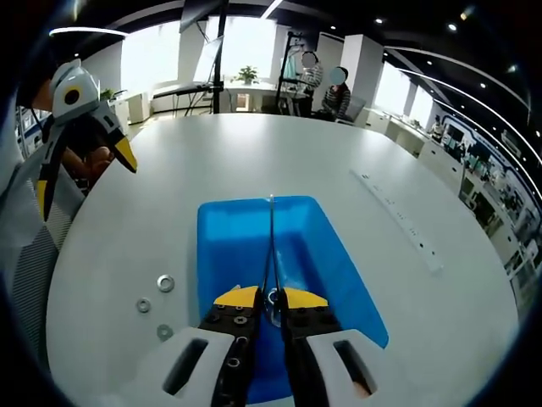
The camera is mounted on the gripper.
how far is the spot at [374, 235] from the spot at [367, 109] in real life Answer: Approximately 3739 mm.
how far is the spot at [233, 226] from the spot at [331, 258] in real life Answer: Approximately 103 mm.
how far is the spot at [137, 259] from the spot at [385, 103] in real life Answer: Approximately 5428 mm.
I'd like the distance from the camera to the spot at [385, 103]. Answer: Roughly 3494 mm.
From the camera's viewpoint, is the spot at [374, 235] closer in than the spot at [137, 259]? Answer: No
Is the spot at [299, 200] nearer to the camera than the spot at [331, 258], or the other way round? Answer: The spot at [331, 258].
